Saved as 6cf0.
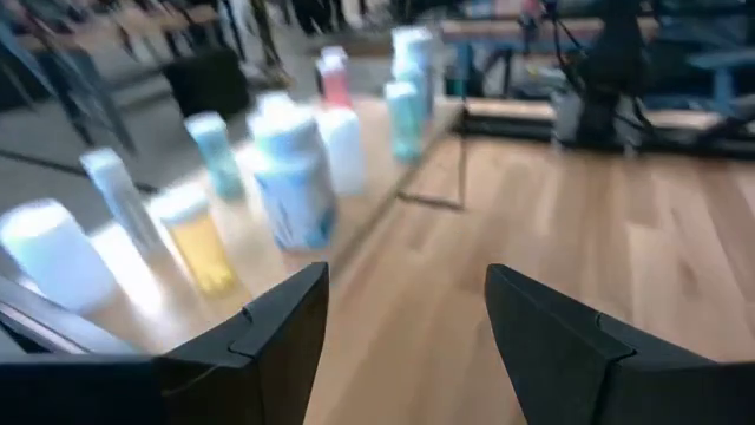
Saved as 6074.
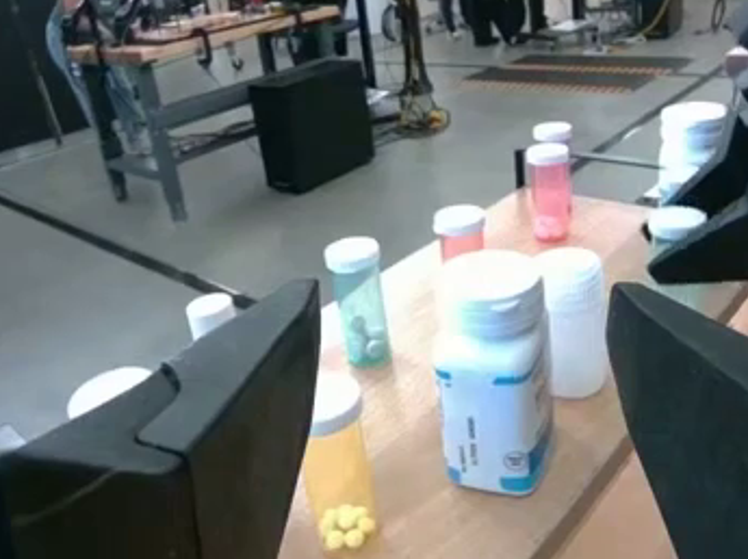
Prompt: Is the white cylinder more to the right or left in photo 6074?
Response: Right.

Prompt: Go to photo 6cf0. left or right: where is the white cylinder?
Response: Left.

